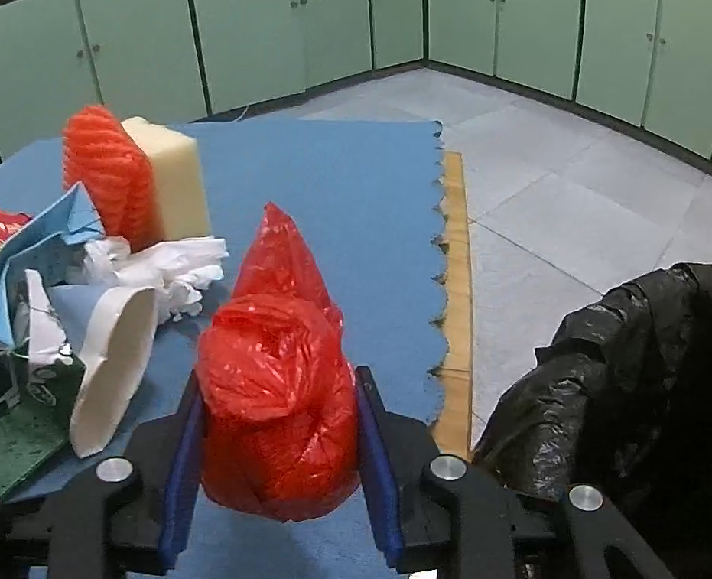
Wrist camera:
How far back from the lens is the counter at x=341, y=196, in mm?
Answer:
Approx. 363 mm
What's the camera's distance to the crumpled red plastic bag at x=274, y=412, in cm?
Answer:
Approx. 9.3 cm
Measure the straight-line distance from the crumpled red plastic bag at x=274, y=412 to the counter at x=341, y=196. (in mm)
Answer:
Approx. 287 mm
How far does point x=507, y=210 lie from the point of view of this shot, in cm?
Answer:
Approx. 130.9 cm
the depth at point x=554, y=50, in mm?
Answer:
Approx. 1857 mm
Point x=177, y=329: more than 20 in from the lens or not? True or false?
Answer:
False
